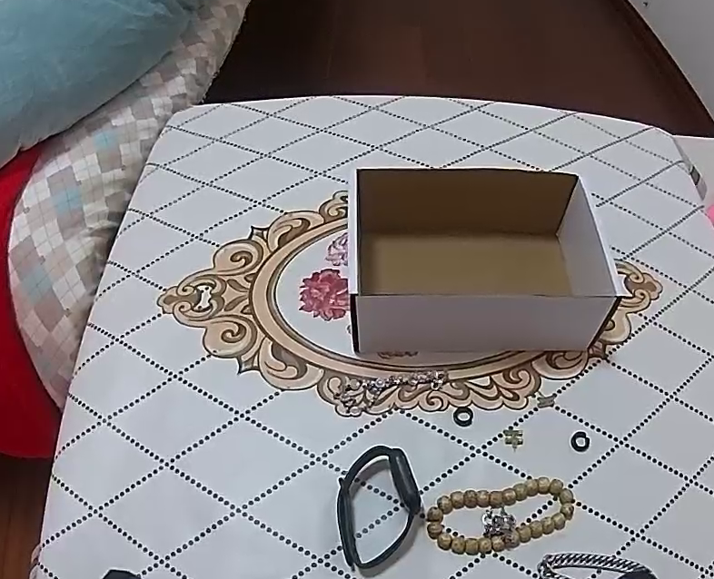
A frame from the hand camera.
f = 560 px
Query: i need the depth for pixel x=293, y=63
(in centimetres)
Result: 143.3cm
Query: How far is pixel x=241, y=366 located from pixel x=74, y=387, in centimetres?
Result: 13.6cm
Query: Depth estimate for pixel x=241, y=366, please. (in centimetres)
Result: 39.5cm
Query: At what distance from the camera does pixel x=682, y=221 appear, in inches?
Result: 18.7in
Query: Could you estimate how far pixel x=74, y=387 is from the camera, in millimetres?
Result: 389mm
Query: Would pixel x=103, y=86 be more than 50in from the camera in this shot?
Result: No
